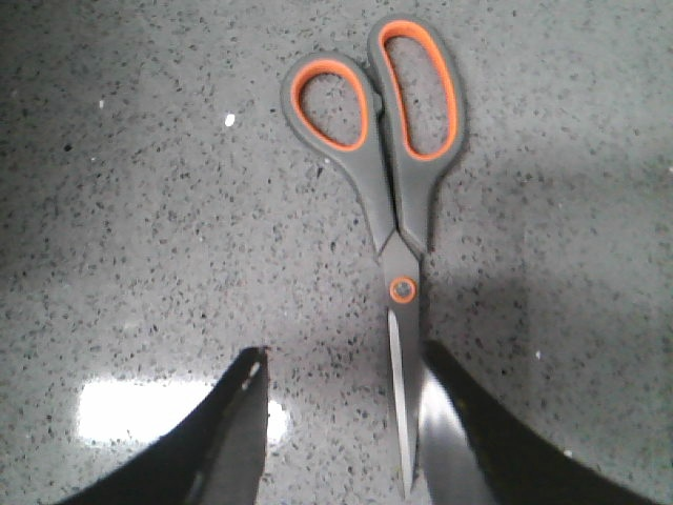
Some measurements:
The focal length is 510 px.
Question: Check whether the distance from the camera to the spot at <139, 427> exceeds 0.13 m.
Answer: Yes

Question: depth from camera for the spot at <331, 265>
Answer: 0.226 m

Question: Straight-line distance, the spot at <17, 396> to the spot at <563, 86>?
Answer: 0.274 m

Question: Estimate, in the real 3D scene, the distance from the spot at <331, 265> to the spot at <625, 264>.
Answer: 0.126 m

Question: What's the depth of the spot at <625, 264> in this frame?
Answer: 0.223 m

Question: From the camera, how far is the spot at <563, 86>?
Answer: 0.235 m

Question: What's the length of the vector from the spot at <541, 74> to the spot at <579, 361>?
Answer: 0.128 m

